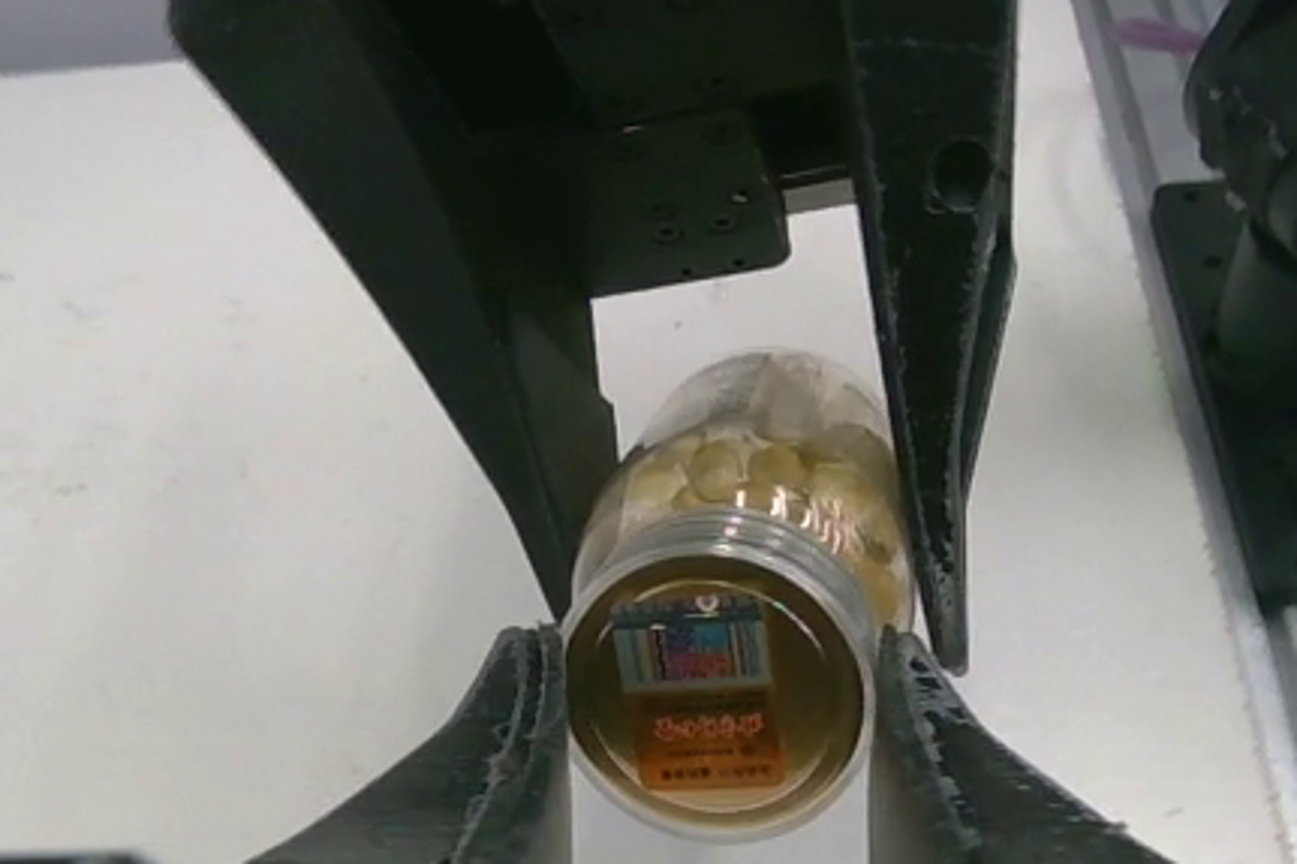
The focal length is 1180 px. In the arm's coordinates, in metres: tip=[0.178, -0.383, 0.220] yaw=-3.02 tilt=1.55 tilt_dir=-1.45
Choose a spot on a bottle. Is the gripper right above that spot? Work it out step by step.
Bottle: pixel (741, 555)
Spot straight below the gripper: (739, 663)
Offset right in the picture ≈ 0.002 m
Offset up in the picture ≈ 0.004 m
Picture right, in the arm's axes = (cos(yaw), sin(yaw)) = (cos(-3.02), sin(-3.02)) = (-0.993, -0.121)
Picture up, in the arm's axes = (-sin(yaw), cos(yaw)) = (0.121, -0.993)
Move = offset right · picture right + offset up · picture up = 0.002 · (-0.993, -0.121) + 0.004 · (0.121, -0.993) = (-0.002, -0.004) m
New position = tip + move = (0.178, -0.383) + (-0.002, -0.004) = (0.176, -0.387) m
Length of the move = √((-0.002)² + (-0.004)²) = 0.004 m
Lined up (within 0.02 m)? 0.004 < 0.02, so yes
